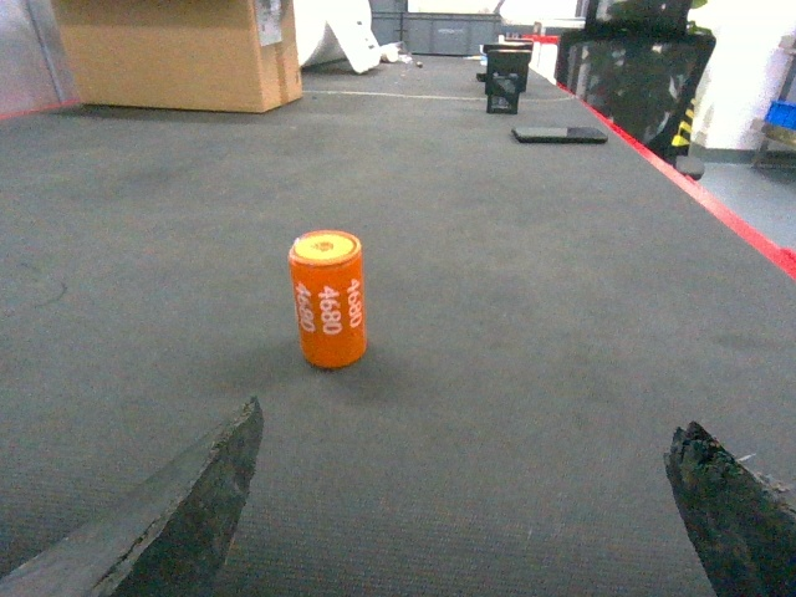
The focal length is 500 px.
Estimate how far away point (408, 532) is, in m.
0.243
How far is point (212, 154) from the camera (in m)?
0.819
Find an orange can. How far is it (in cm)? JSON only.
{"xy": [325, 258], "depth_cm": 30.0}
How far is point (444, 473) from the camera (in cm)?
26.9
